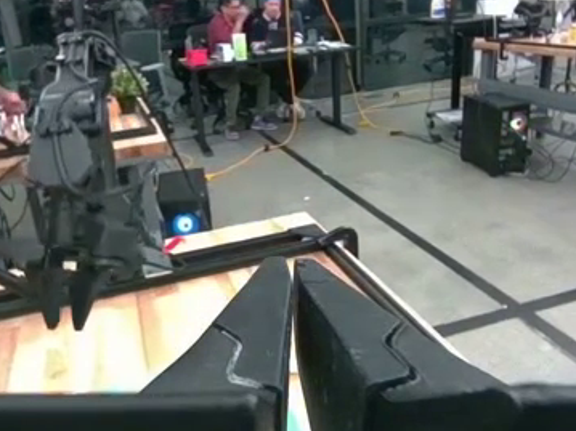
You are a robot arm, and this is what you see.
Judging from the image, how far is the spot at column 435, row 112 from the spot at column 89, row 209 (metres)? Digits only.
4.486
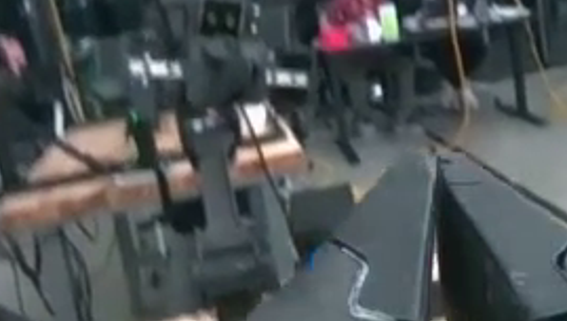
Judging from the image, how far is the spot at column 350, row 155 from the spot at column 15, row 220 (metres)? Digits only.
3.089
